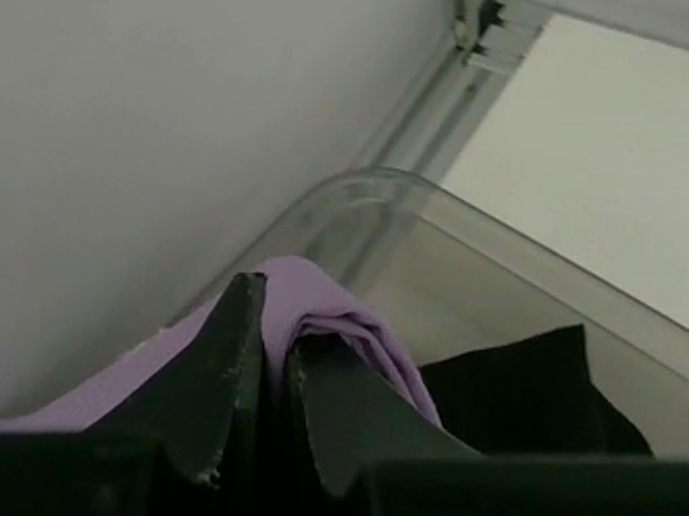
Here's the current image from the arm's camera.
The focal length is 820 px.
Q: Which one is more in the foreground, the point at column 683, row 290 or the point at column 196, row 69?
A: The point at column 196, row 69.
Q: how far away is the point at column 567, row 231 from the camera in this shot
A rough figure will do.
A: 460 millimeters.
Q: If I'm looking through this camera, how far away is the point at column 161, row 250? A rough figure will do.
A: 402 millimeters.
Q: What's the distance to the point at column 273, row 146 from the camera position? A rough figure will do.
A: 456 millimeters.
